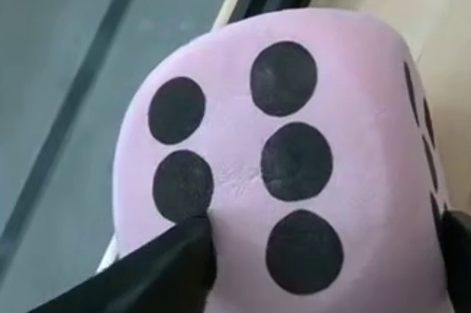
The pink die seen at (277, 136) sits 0.10 m from the camera.
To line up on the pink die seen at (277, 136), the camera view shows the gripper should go up.
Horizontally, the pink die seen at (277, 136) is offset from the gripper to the left.
